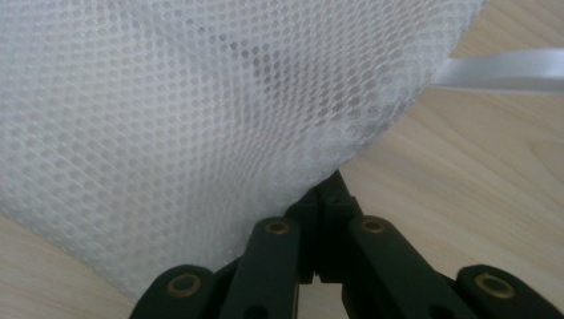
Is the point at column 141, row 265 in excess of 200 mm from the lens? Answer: Nope.
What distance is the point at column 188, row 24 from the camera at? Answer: Approximately 96 mm.
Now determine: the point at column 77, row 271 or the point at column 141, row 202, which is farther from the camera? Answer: The point at column 77, row 271.
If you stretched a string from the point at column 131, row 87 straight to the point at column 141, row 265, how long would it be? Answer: Approximately 57 mm.
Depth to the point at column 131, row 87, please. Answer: Approximately 94 mm.
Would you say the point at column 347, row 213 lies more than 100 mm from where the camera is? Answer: Nope.
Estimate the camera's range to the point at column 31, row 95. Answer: Approximately 87 mm.
